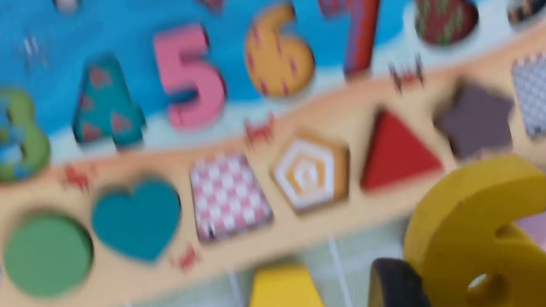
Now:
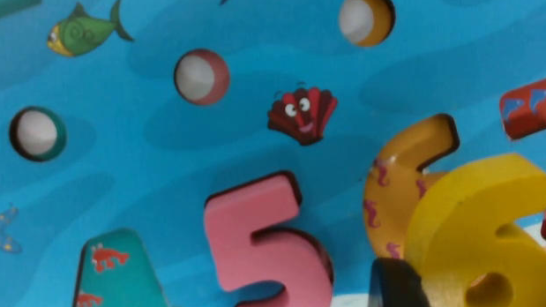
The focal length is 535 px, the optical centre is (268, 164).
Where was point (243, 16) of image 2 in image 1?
out of view
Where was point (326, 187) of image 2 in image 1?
[224, 38]
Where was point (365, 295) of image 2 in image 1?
[246, 104]
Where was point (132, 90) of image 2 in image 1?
out of view
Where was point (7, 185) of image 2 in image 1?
[45, 26]
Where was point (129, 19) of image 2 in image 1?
out of view
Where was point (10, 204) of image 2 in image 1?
[46, 37]
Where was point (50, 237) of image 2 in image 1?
[67, 58]
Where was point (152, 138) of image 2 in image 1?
[127, 4]
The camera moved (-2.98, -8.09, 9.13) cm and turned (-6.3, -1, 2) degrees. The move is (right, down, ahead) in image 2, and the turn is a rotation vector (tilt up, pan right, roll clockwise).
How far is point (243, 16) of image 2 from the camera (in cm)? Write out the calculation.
Match in image 1: out of view, so can't triangulate
Depth ~ 11.6 cm
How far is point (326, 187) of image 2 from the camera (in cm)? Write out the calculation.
Match in image 1: (224, 38)
Lens distortion: small
Without the rotation = (224, 38) rotated by (6.3, 1, -2) degrees = (227, -24)
Shift in y = -24 - 187 = -211 px
Pixels from centre = -24 - 164 = -188 px
Depth = (focal length * move down - pixels from centre * move ahead) / shift = (535 * (-8.09) - (-188) * 9.13) / (-211) = (-4328.15 - (-1716.44)) / (-211) = -2611.71 / (-211) = 12.4 cm
